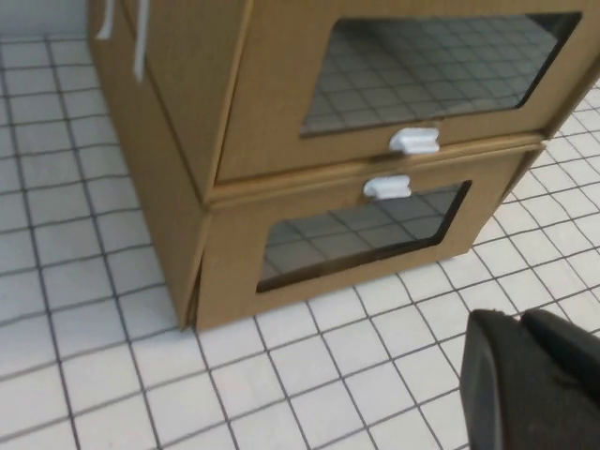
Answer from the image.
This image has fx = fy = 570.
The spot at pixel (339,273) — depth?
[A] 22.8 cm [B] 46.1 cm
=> B
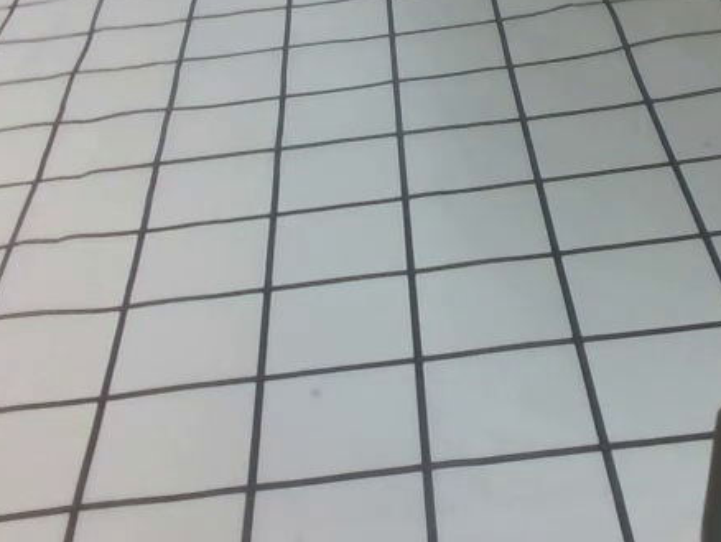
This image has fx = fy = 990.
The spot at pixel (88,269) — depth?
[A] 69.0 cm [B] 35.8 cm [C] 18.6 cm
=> B
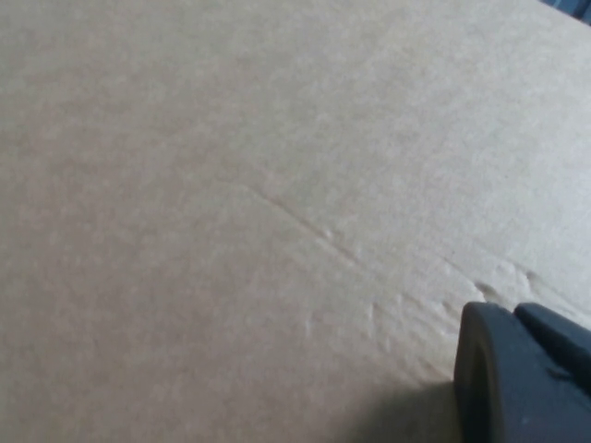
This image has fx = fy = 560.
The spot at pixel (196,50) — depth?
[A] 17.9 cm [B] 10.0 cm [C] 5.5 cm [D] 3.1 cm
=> A
